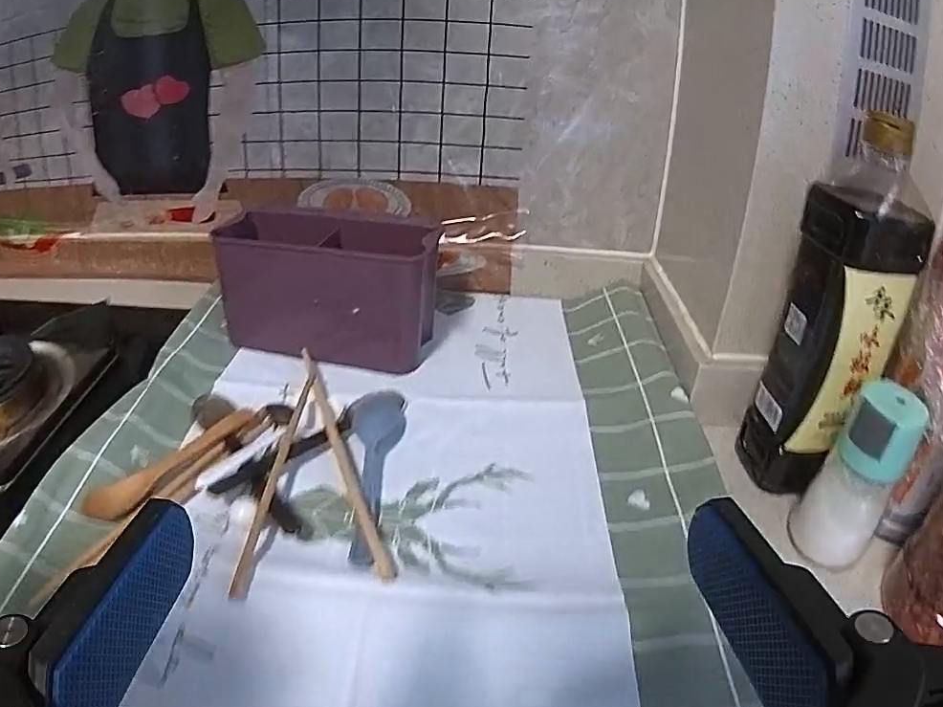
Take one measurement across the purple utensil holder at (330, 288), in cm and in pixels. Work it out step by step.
Actual span ≈ 13.3 cm
Opposite edges: (316, 359), (328, 212)
Apparent span = √((328 - 316)² + (359 - 212)²) = 147 px
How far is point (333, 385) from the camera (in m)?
0.47
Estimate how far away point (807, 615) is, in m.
0.07
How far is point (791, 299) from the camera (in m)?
0.33
